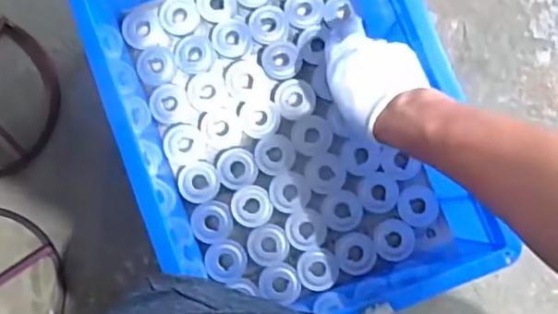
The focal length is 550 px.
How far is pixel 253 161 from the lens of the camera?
60.8cm

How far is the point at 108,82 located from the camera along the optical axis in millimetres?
491

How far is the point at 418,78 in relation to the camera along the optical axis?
0.496 m

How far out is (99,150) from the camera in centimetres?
63.6

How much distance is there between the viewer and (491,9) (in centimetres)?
64.6

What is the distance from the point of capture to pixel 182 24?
624mm

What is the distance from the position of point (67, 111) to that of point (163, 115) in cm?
11.7

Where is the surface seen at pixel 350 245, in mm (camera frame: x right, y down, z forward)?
(79, 97, 602)

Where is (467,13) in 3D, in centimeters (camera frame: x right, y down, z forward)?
(22.2, -17.0, 64.6)

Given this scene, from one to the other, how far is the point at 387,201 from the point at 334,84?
0.550 feet

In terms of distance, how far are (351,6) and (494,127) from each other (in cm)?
27.9

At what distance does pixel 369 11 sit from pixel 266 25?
4.61 inches

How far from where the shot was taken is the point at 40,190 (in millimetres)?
624

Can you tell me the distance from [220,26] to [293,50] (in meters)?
0.088

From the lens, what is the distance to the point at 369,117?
0.480 meters

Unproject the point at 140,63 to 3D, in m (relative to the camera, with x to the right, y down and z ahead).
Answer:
(-0.155, -0.105, 0.614)

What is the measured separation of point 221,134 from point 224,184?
57 millimetres

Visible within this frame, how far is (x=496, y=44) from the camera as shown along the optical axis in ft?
2.108
